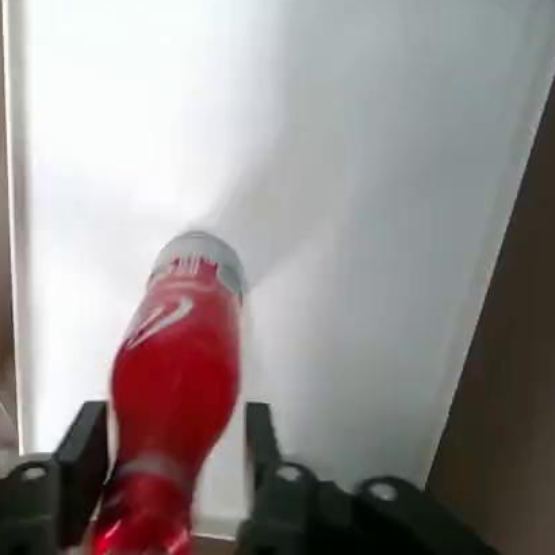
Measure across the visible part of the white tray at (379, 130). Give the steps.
Real size ~ 27.5 cm
Opposite edges: (11, 207), (512, 207)
Size in pixels = 512 - 11 = 501 px
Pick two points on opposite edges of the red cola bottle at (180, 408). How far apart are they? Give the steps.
Real size ~ 3.9 cm
Opposite edges: (111, 399), (230, 416)
Size in pixels = sqrt((230 - 111)**2 + (416 - 399)**2) = 120 px
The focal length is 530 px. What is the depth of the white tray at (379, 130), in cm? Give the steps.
Depth = focal length * real size / size in pixels = 530 * 27.5 / 501 = 29.1 cm
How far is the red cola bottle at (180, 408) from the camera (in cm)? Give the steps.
Depth = focal length * real size / size in pixels = 530 * 3.9 / 120 = 17.2 cm
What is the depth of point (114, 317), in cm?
32.1
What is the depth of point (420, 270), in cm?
29.2
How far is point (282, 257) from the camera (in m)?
0.297
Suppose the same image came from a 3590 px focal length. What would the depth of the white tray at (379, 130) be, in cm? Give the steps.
Depth = focal length * real size / size in pixels = 3590 * 27.5 / 501 = 197.1 cm
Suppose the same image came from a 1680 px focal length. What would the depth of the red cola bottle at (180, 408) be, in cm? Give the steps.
Depth = focal length * real size / size in pixels = 1680 * 3.9 / 120 = 54.6 cm
